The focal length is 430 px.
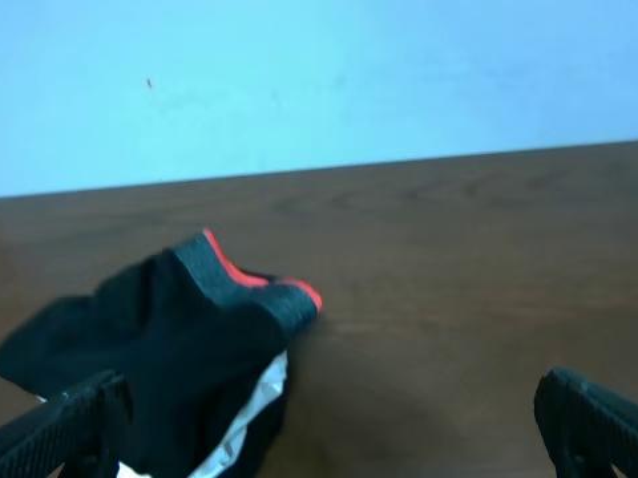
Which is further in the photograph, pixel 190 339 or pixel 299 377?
pixel 299 377

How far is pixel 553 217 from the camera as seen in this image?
600mm

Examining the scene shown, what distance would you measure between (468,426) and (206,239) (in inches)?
11.88

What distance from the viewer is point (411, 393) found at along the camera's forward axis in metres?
0.417

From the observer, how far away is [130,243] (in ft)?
2.028

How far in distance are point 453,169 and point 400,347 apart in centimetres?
36.7

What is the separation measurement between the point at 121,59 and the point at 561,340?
2.158 feet

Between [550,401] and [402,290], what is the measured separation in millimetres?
434

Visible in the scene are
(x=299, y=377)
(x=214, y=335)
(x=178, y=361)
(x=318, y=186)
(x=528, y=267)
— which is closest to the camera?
(x=178, y=361)

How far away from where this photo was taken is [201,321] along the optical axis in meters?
0.337

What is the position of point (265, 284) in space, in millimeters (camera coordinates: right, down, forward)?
(-48, 41, 388)

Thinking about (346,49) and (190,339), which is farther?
(346,49)

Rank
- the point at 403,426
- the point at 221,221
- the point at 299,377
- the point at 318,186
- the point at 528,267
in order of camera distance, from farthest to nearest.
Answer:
the point at 318,186
the point at 221,221
the point at 528,267
the point at 299,377
the point at 403,426

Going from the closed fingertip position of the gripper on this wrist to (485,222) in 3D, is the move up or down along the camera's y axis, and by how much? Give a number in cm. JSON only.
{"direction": "up", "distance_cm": 5.7}

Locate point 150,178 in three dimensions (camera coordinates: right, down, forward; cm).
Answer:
(-28.0, -10.1, 73.0)

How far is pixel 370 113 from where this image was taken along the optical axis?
67.8 cm

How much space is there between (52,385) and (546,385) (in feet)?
1.027

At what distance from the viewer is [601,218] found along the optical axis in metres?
0.591

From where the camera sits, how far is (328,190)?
2.242 ft

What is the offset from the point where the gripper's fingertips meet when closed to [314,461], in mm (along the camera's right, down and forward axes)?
(-7, 161, 282)

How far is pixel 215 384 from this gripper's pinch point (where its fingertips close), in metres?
0.235

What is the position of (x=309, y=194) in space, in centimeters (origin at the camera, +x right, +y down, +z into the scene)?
(-1.5, -7.0, 68.0)

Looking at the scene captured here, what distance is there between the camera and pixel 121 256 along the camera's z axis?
1.959 feet

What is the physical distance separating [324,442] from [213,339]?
0.153 m

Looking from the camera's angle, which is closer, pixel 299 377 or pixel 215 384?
pixel 215 384

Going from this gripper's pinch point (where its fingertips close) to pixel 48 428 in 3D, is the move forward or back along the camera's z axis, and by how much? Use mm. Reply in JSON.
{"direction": "back", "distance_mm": 25}

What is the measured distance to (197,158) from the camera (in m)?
0.711
